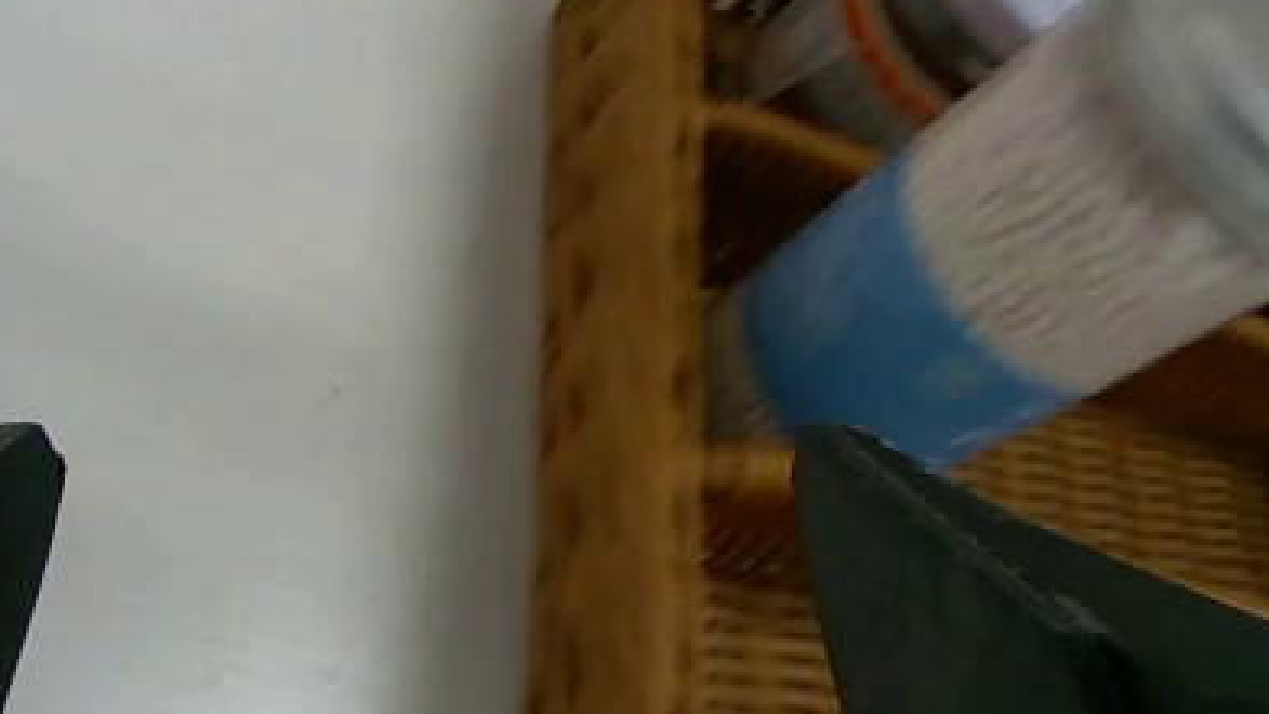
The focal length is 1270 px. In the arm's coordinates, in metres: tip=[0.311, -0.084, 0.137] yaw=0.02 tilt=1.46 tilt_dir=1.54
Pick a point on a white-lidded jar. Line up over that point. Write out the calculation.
White-lidded jar: pixel (1192, 147)
Where the gripper would land: (170, 699)
Gap right in the picture ~ 0.106 m
Gap up in the picture ~ 0.055 m
Picture right, in the arm's axes = (cos(yaw), sin(yaw)) = (cos(0.02), sin(0.02)) = (1.000, 0.020)
Picture up, in the arm's axes = (-sin(yaw), cos(yaw)) = (-0.020, 1.000)
Move = gap right * picture right + gap up * picture up = 0.106 * (1.000, 0.020) + 0.055 * (-0.020, 1.000) = (0.105, 0.057) m
Target = tip + move = (0.311, -0.084) + (0.105, 0.057) = (0.416, -0.027) m
Length of the move = sqrt(0.105**2 + 0.057**2) = 0.119 m
Lined up already (within 0.02 m)? 0.119 >= 0.02, so no
